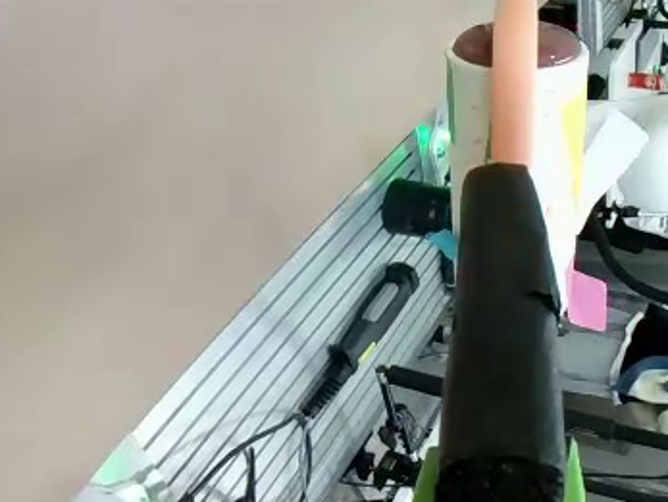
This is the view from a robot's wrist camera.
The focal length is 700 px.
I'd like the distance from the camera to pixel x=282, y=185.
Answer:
About 21 in
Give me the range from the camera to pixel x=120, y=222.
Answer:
About 16 in
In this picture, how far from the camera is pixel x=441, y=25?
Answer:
About 27 in
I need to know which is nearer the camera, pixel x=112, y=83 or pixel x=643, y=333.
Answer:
Pixel x=112, y=83
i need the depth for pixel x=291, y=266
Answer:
About 32 in
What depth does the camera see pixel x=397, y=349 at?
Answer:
About 41 in
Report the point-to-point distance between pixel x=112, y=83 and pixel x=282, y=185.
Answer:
About 7 in
